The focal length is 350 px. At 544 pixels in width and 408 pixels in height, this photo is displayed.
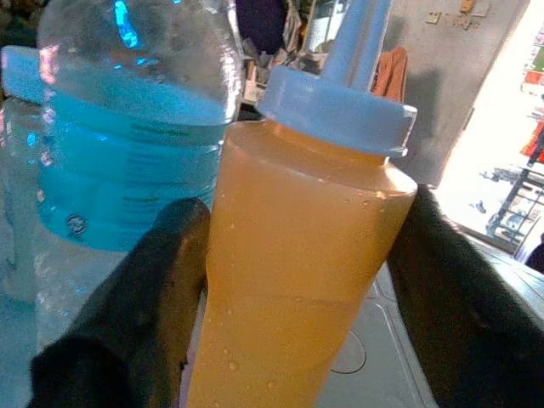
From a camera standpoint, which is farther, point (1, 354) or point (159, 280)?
point (1, 354)

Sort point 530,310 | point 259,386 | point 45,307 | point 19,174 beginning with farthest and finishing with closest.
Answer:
point 19,174 → point 45,307 → point 259,386 → point 530,310

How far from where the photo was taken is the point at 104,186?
110 millimetres

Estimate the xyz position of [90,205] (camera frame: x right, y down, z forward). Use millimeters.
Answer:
(-60, 2, 112)

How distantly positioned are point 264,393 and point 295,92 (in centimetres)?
8.2

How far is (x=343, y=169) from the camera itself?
0.069 meters

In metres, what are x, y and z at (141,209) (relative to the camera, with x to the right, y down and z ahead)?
(-0.044, 0.004, 0.115)

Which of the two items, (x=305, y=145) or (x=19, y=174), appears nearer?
(x=305, y=145)

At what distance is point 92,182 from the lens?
11.0 centimetres

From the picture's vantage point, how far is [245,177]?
71 millimetres

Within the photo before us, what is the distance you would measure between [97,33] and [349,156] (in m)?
0.084

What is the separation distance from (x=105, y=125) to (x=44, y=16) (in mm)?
41

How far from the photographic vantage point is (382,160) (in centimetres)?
7.5

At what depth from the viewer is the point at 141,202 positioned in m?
0.114

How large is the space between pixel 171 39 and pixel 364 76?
2.49 inches

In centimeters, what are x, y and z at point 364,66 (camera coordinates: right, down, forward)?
(1.9, -2.7, 7.0)

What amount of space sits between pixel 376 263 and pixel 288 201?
2.9cm

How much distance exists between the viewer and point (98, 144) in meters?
0.105

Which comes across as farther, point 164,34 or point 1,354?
point 1,354

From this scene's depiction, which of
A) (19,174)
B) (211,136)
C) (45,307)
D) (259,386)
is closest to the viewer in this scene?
(259,386)

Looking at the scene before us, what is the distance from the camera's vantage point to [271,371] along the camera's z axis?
0.305 feet

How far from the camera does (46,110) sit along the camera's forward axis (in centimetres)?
11.0
